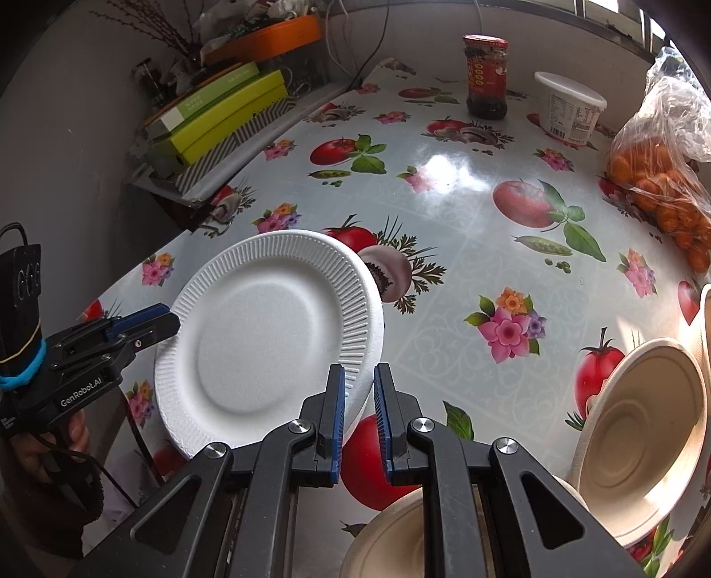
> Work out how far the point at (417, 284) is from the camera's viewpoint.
0.203 m
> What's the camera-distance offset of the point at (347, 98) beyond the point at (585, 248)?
0.244 m
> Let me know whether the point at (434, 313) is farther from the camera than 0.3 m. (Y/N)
N
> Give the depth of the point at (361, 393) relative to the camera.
0.122 m
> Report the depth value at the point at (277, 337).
0.166 m
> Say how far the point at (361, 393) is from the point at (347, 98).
0.531 m
